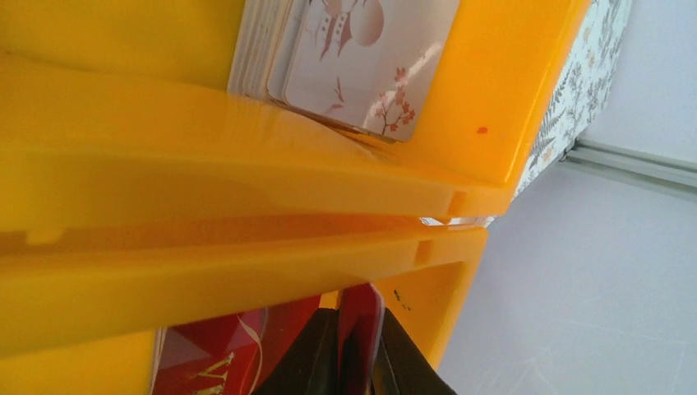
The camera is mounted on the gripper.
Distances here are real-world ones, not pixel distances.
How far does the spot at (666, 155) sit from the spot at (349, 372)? 49.1 cm
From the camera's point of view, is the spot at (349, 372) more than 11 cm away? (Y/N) N
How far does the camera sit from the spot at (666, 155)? 39.8 cm
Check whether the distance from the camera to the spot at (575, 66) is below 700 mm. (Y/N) Y
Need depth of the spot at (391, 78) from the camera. 11.0 cm
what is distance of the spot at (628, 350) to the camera 27.2 cm
